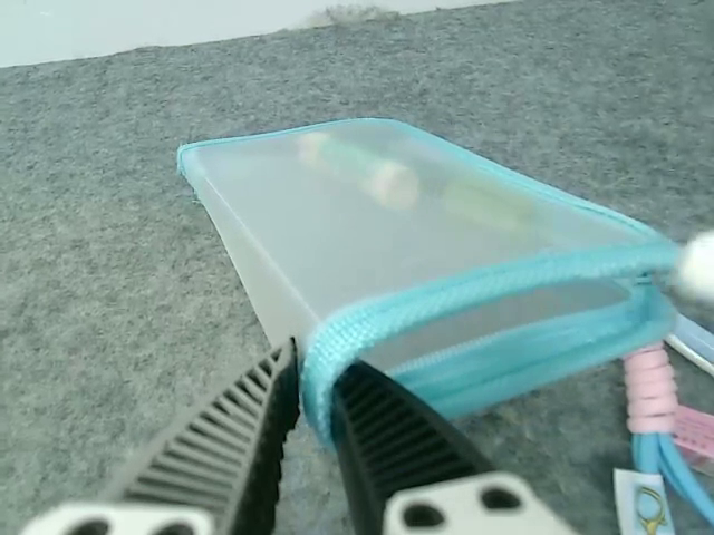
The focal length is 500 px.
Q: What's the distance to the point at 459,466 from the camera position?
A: Approx. 8.4 cm.
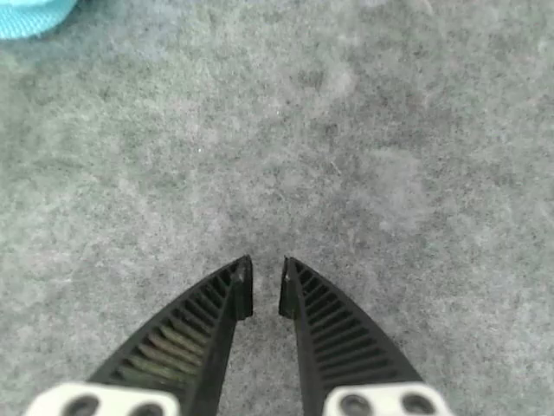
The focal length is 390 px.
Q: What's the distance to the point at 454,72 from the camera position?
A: Approx. 14.9 cm.
